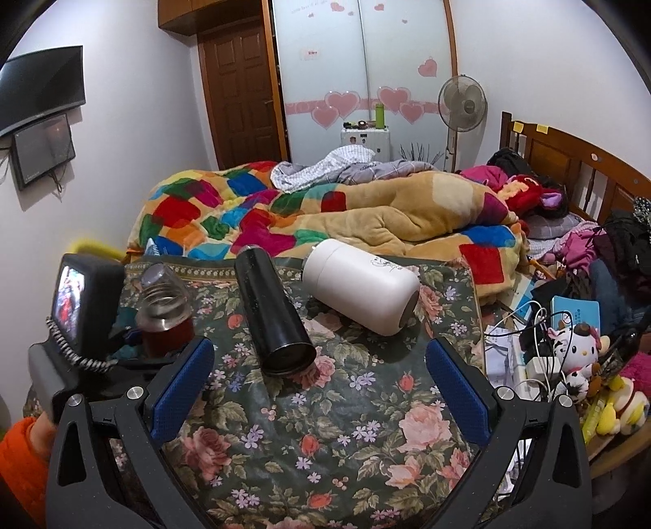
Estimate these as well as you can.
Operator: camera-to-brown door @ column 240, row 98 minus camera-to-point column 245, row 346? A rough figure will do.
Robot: 185 centimetres
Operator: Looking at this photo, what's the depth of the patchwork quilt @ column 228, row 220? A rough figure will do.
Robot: 83 centimetres
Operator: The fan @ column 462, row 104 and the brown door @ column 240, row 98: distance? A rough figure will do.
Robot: 216 centimetres
